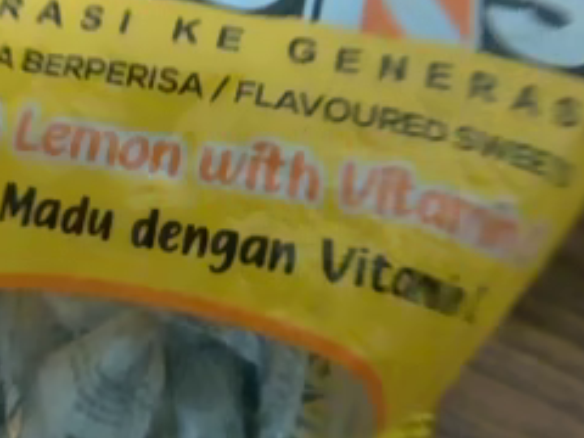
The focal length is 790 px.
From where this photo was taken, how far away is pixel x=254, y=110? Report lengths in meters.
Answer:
0.084m
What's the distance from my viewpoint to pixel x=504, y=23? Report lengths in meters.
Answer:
0.091m
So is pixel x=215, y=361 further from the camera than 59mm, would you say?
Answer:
yes
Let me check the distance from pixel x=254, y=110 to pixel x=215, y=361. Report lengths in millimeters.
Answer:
27mm
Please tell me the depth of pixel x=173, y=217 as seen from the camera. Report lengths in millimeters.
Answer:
81mm
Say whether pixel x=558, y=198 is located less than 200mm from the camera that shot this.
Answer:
yes
